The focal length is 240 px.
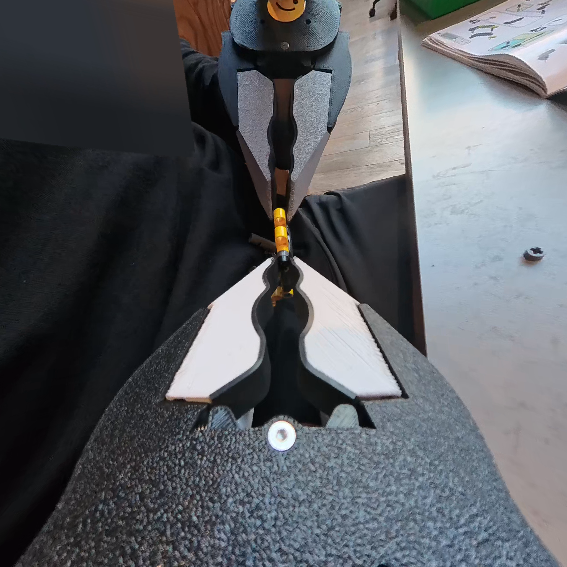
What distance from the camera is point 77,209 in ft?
0.327

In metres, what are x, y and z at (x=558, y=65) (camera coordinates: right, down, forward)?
(0.205, -0.162, 0.177)

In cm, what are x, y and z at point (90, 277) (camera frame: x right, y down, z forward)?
(-8.0, -0.2, 9.8)

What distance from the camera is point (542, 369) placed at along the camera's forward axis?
4.00 inches

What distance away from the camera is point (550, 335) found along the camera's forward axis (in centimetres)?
10.7

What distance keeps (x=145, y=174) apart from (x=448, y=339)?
0.180 metres

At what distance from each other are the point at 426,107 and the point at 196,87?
239 mm

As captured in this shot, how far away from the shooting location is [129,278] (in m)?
0.109

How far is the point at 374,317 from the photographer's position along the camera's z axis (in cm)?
9.1

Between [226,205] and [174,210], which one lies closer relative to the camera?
[174,210]

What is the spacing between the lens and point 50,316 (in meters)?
0.086

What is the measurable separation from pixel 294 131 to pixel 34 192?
0.141 m

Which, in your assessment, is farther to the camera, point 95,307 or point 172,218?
point 172,218

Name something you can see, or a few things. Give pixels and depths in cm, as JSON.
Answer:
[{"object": "small grey bush", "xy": [534, 254], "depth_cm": 12.2}, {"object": "open booklet", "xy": [503, 42], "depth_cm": 21.9}]

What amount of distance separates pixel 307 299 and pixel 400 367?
1.63 inches

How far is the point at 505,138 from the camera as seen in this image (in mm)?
172

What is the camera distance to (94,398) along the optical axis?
109 millimetres

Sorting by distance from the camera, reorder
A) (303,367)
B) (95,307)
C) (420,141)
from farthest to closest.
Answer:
(420,141)
(95,307)
(303,367)
